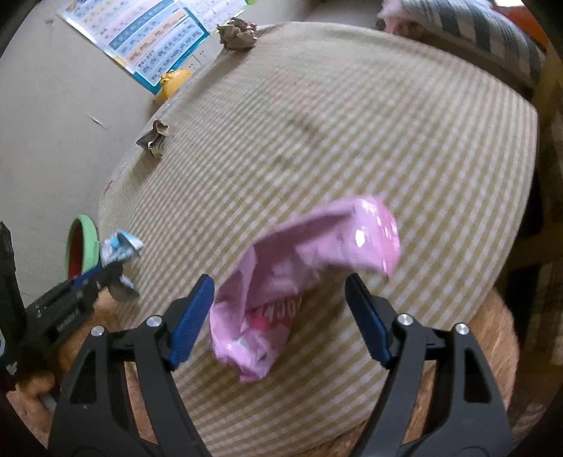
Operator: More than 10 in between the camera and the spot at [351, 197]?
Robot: No
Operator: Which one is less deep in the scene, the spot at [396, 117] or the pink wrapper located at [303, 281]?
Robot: The pink wrapper located at [303, 281]
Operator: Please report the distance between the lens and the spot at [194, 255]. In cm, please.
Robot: 17.9 cm
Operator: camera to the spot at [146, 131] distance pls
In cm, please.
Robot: 32.6 cm
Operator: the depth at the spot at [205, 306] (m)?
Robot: 0.103 m
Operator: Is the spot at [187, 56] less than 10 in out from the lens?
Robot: No
